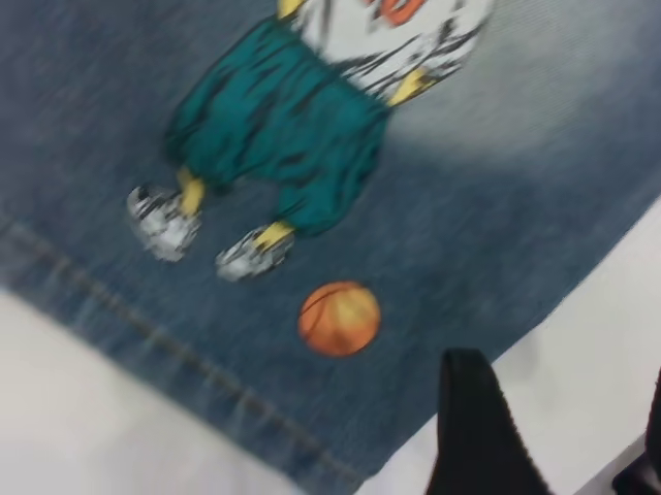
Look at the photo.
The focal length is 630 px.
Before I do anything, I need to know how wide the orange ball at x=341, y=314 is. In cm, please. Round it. 3 centimeters
